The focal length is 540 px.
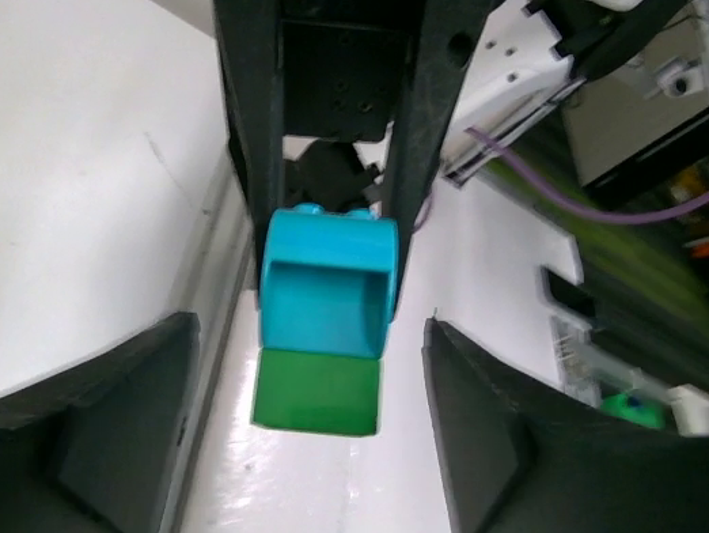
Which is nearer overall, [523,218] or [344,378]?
[344,378]

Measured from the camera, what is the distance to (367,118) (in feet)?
0.658

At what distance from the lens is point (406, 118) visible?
0.500ft

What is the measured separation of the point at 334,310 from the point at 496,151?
0.759 metres

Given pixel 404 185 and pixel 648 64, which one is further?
pixel 648 64

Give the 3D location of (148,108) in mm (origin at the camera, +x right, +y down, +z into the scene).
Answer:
(-230, -177, 585)

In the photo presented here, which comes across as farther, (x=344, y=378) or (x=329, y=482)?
(x=329, y=482)

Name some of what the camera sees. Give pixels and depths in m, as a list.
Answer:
- green brick [317, 393]: 0.133 m

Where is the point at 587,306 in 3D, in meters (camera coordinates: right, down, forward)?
(0.402, 0.069, 0.939)

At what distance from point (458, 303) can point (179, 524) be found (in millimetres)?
462

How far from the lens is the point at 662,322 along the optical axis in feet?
10.241

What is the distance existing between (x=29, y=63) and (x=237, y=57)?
0.503m

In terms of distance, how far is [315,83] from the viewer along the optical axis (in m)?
0.187

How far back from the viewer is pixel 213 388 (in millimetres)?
482

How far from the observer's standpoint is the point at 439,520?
1.831 feet

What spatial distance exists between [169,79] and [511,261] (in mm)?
580

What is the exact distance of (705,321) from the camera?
3521mm

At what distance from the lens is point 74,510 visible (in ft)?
0.305
